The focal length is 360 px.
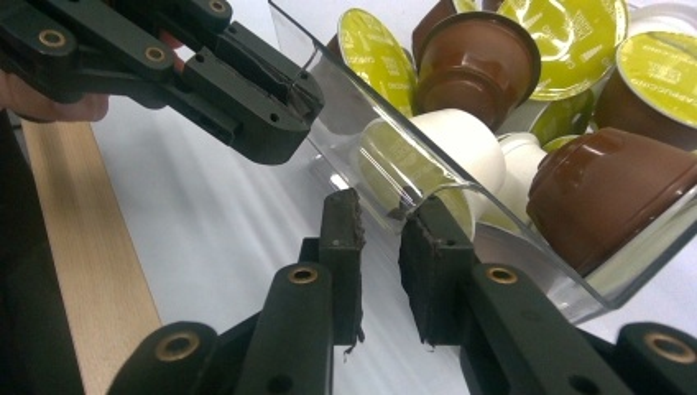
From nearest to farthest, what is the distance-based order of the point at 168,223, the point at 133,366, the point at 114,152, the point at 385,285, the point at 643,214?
the point at 133,366 → the point at 643,214 → the point at 385,285 → the point at 168,223 → the point at 114,152

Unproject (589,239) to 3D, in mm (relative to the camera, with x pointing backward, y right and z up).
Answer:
(-97, 66, -12)

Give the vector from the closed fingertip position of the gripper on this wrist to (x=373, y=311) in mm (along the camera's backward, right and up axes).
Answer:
(-54, 3, -47)

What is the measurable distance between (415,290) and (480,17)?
11.5cm

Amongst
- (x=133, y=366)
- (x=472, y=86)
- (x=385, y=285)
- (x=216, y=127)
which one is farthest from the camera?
(x=385, y=285)

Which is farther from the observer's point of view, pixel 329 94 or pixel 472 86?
pixel 472 86

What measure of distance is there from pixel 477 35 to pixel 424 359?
5.30 inches

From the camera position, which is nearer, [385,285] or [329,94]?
[329,94]

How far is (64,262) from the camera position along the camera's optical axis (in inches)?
7.58

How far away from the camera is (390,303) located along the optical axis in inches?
6.60

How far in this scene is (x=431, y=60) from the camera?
0.468 feet

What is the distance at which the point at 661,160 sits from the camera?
0.307ft

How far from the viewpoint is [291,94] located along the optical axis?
0.347ft

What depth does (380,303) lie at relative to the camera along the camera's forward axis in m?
0.17

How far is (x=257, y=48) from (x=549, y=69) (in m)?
0.12

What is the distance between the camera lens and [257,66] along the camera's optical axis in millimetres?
114

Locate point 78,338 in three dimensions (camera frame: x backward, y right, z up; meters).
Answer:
(-0.170, -0.129, -0.068)

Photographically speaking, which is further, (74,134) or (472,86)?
(74,134)

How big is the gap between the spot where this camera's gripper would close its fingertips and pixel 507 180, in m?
0.05

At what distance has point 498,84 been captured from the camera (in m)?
0.14

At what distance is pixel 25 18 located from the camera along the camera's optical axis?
0.09m

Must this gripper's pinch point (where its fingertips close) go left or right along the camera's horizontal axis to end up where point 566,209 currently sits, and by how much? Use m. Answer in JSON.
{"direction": "right", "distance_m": 0.055}

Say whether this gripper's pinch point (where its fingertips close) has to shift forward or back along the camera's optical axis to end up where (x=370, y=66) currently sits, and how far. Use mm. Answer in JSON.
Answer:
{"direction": "forward", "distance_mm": 26}

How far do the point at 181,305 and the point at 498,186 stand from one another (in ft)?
0.49

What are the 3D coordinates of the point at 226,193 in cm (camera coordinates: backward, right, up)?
(-20.6, -7.0, 0.2)

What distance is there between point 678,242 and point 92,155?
0.28m
